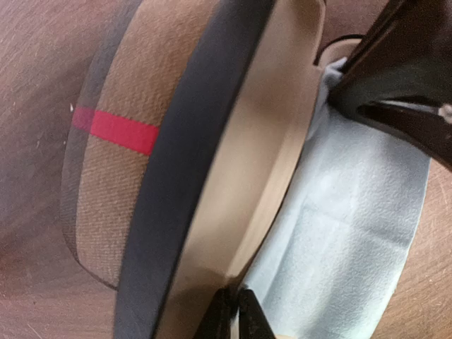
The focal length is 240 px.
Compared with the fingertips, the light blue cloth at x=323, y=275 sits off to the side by 1.5 inches to the right.
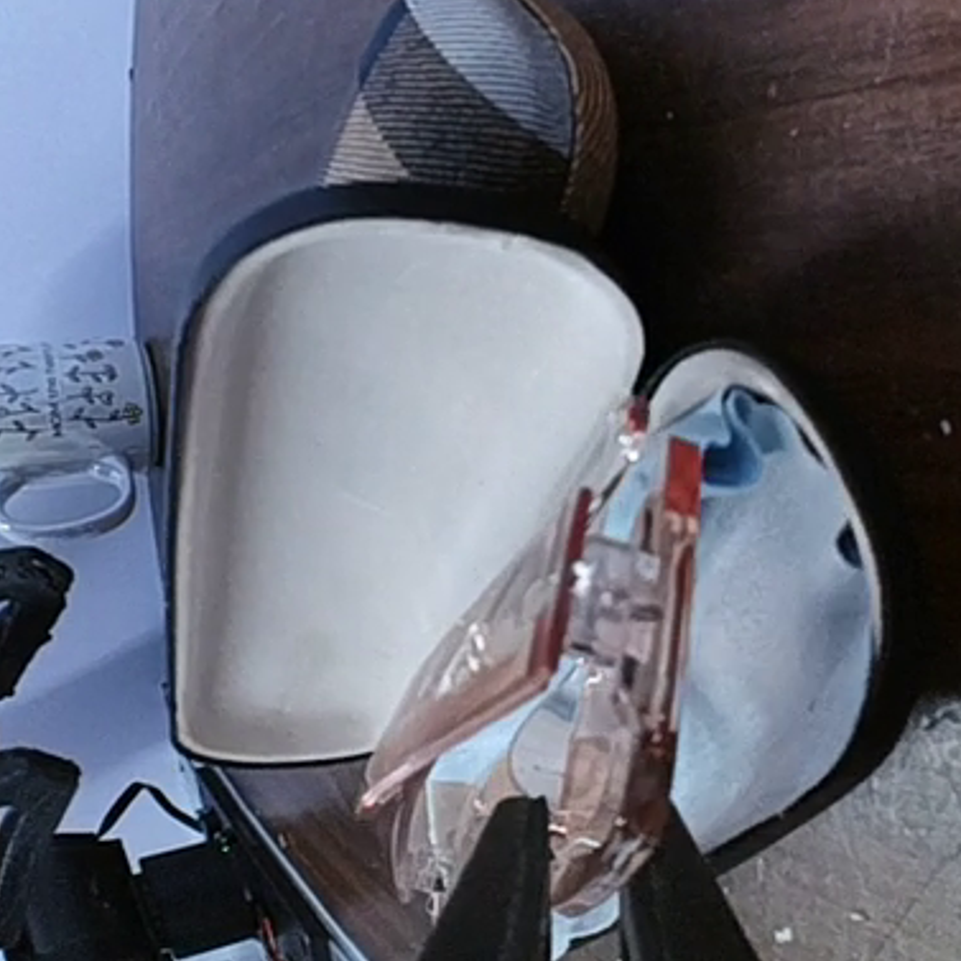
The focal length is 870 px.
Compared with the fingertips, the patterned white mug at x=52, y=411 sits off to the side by 11.4 inches to the left.
